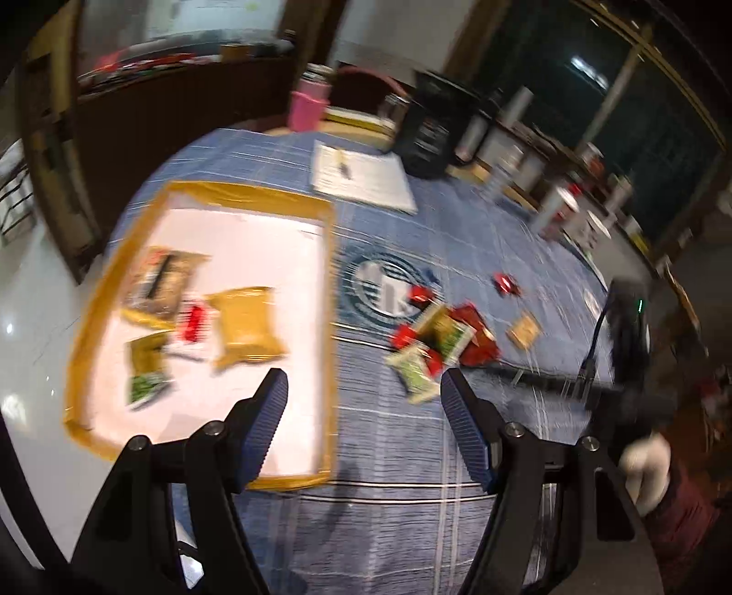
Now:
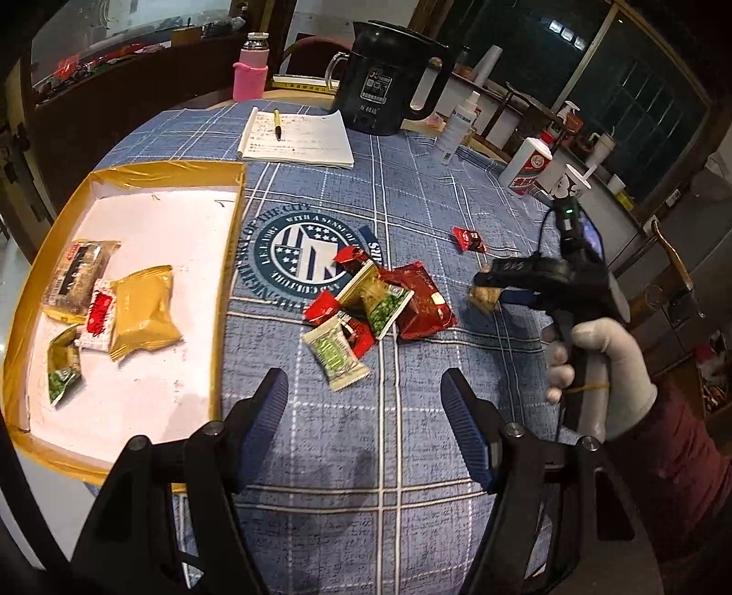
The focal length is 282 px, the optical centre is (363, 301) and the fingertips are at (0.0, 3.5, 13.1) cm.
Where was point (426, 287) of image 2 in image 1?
[478, 324]
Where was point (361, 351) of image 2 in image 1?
[434, 373]
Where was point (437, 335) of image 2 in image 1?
[488, 364]
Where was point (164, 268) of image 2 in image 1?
[264, 289]
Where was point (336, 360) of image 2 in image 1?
[416, 379]
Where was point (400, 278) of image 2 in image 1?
[460, 315]
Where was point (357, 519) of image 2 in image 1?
[425, 509]
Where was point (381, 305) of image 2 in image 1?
[449, 337]
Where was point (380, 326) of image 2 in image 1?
[447, 354]
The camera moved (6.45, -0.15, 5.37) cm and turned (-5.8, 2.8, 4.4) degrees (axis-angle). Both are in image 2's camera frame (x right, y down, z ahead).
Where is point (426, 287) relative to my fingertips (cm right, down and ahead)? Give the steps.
Match in image 1: (478, 324)
Lens distortion: too large to triangulate
Estimated depth ≈ 26.8 cm
Right of the camera = (x − centre x) × depth / focal length = (426 − 363) × 26.8 / 282 = 6.0 cm
Down from the camera = (y − centre y) × depth / focal length = (287 − 301) × 26.8 / 282 = -1.3 cm
From the fingertips = (right, down, depth) − fingertips = (6.0, -1.3, 26.8) − (0.0, 3.5, 13.1) = (6.0, -4.8, 13.7) cm
Between the fingers? no
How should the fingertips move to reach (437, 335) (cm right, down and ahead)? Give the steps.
Match in image 1: (488, 364)
Lens distortion: too large to triangulate
Estimated depth ≈ 27.8 cm
Right of the camera ≈ 7.5 cm
Down from the camera ≈ 3.4 cm
From the fingertips = (right, down, depth) − fingertips = (7.5, 3.4, 27.8) − (0.0, 3.5, 13.1) = (7.5, -0.1, 14.7) cm
Between the fingers? no
